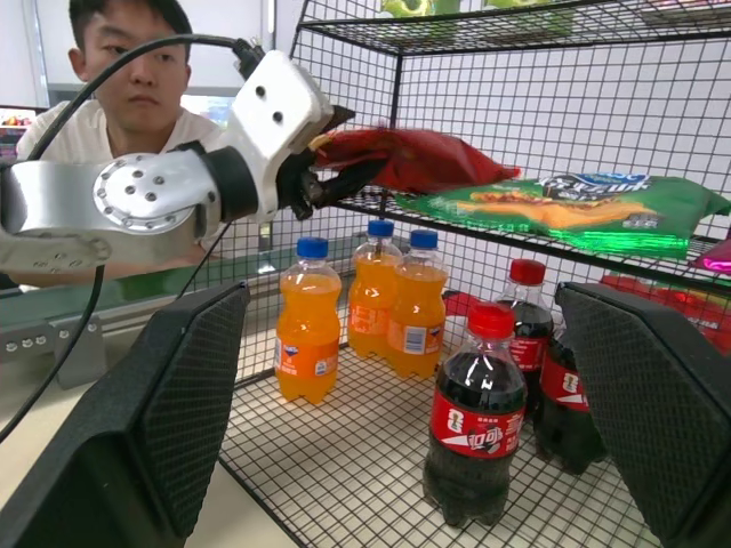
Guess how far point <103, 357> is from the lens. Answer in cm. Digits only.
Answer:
44.9
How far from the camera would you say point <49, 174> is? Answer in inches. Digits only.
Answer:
8.8
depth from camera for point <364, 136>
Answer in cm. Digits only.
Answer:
30.2
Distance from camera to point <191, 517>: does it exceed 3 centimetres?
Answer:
Yes.
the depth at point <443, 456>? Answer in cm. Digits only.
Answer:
30.0
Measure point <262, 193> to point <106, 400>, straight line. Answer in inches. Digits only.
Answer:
8.6
